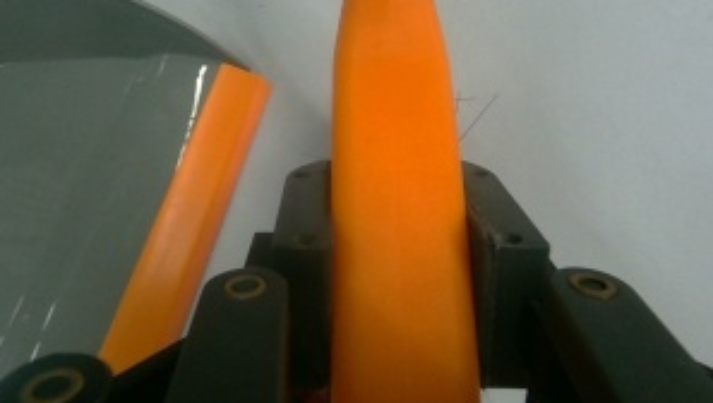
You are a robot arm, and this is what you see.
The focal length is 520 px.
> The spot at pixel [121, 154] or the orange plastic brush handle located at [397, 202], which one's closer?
the orange plastic brush handle located at [397, 202]
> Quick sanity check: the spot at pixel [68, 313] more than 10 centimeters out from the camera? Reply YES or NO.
YES
